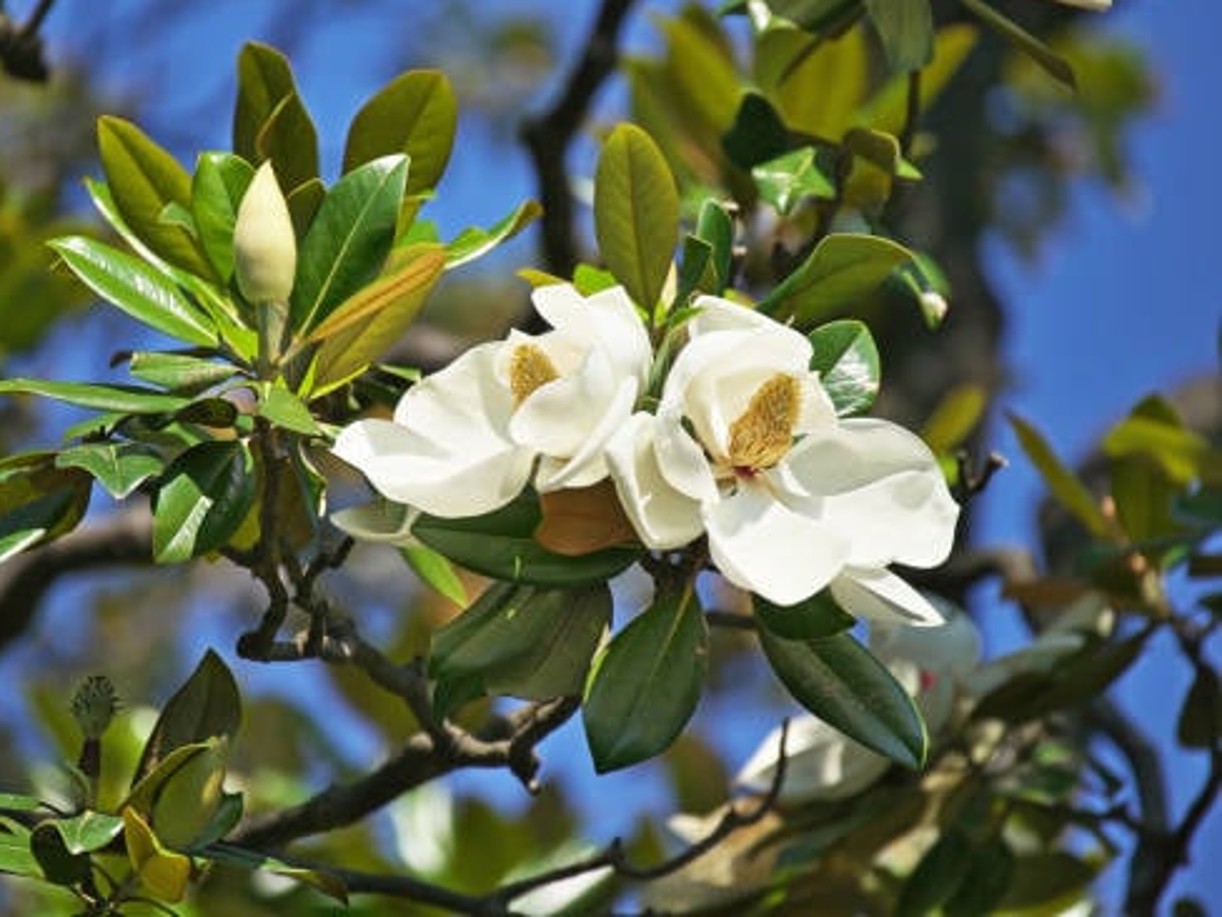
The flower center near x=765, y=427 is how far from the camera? Roughly 1.66 meters.
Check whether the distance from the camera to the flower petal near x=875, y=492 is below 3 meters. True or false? true
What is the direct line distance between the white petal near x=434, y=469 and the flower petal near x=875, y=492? Around 0.23 meters, point to point.
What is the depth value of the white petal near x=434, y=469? 1.66 meters from the camera.
